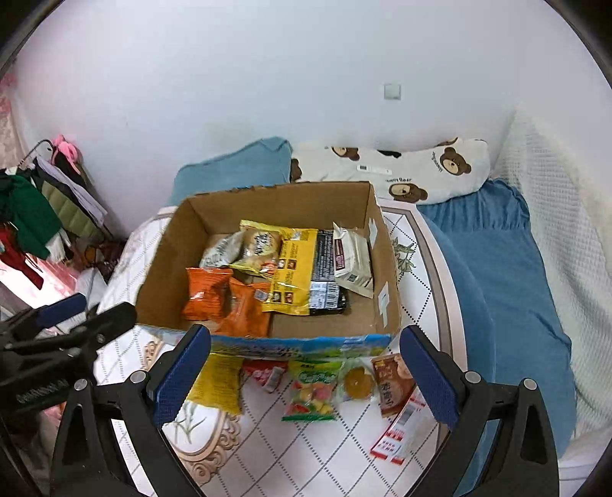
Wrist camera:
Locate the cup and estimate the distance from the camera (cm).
I can't spot any cup.
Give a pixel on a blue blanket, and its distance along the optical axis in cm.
[509, 275], 63 cm
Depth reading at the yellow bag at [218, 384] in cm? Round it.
About 29 cm
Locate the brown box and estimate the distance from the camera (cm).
[287, 205], 39 cm
